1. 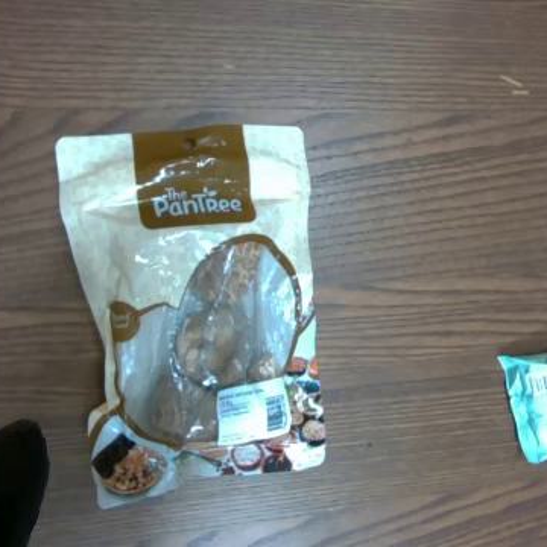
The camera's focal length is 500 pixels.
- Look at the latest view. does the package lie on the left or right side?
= left
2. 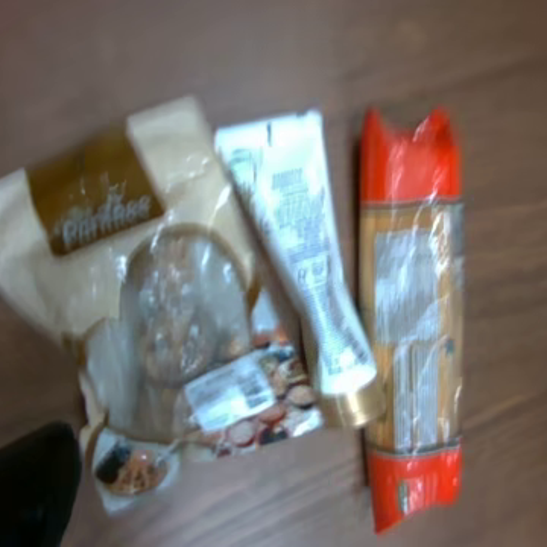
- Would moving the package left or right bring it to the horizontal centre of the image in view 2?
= left
